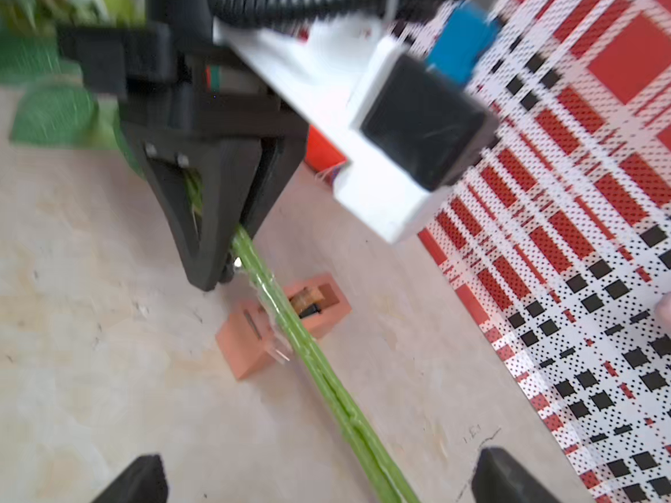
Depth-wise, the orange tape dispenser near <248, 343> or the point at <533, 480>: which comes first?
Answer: the point at <533, 480>
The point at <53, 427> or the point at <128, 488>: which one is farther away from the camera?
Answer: the point at <53, 427>
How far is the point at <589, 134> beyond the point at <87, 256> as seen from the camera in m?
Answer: 0.203m
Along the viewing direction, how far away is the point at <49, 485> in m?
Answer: 0.223m
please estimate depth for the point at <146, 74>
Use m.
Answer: 0.119m
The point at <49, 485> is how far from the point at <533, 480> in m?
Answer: 0.273m
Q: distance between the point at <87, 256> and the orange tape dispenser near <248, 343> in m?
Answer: 0.155m
